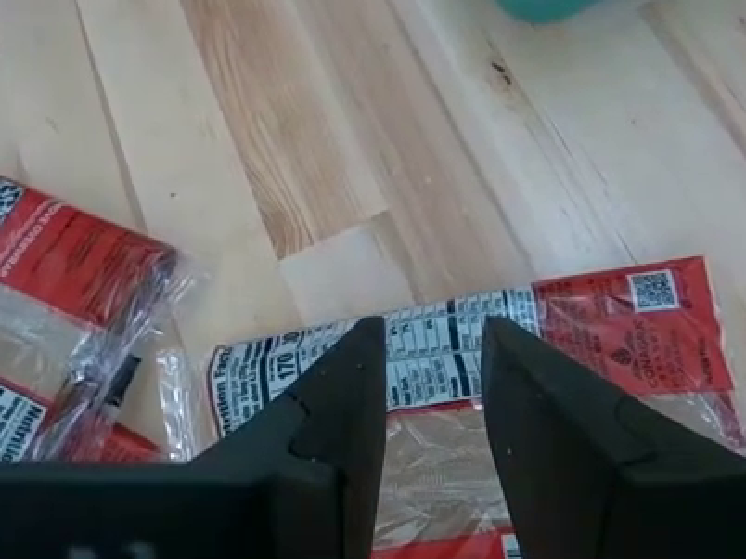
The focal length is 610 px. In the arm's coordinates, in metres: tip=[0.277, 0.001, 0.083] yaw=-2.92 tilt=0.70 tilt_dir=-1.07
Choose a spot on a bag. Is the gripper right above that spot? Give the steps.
Bag: at (594, 327)
Spot straight below the gripper: (478, 385)
Gap right in the image ≈ 0.035 m
Gap up in the image ≈ 0.014 m
Image right, in the arm's axes = (cos(yaw), sin(yaw)) = (cos(-2.92), sin(-2.92)) = (-0.976, -0.220)
Image up, in the arm's axes = (-sin(yaw), cos(yaw)) = (0.220, -0.976)
Move = gap right * image right + gap up * image up = 0.035 * (-0.976, -0.220) + 0.014 * (0.220, -0.976) = (-0.031, -0.021) m
New position = tip + move = (0.277, 0.001) + (-0.031, -0.021) = (0.246, -0.020) m
Distance to move = sqrt((-0.031)^2 + (-0.021)^2) = 0.037 m
Lined up (within 0.02 m)? 0.037 >= 0.02, so no
